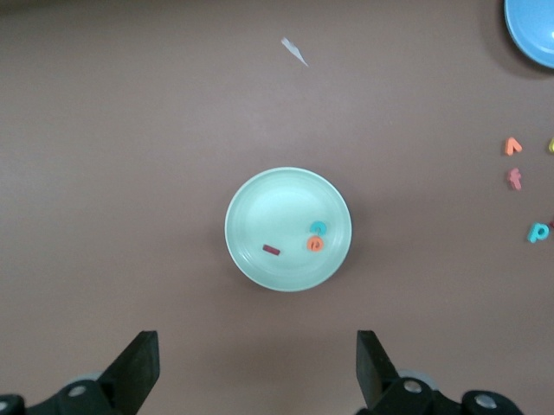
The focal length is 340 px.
Does the green plate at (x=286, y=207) sit on the left-hand side of the gripper in this picture? Write 1 for yes and 0 for no.
Answer: 0
What's the forward offset of the green plate from the fingertips along the tool axis? Round it.
Answer: about 15 inches
